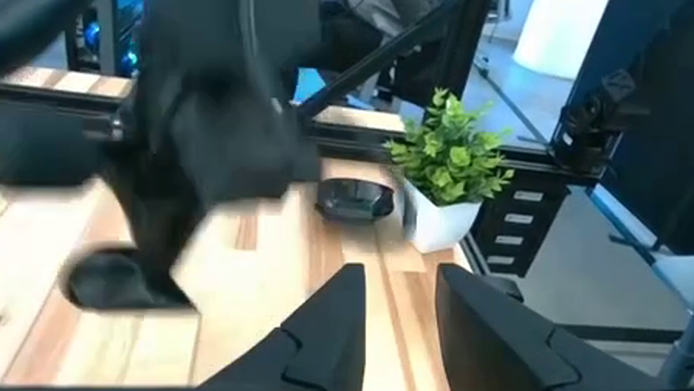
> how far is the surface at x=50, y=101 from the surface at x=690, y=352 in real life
about 109.3cm
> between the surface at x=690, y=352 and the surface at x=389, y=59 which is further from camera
the surface at x=690, y=352
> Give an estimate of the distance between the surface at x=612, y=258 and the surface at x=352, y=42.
about 153.4cm
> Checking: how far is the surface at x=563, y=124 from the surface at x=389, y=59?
about 31.1cm
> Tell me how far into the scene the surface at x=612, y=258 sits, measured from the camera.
about 225.3cm
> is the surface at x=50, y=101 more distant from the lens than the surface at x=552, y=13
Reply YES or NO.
NO
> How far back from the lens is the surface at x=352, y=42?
about 225.3cm
